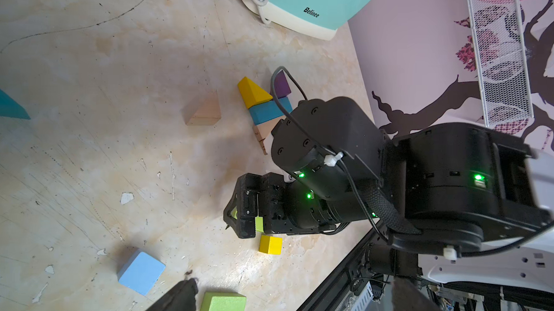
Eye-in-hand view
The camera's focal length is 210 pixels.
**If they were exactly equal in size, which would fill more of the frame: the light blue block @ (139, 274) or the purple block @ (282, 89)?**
the light blue block

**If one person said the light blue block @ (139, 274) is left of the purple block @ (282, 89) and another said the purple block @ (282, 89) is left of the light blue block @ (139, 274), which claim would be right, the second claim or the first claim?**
the first claim

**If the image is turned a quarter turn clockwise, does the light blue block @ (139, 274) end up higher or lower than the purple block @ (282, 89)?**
higher

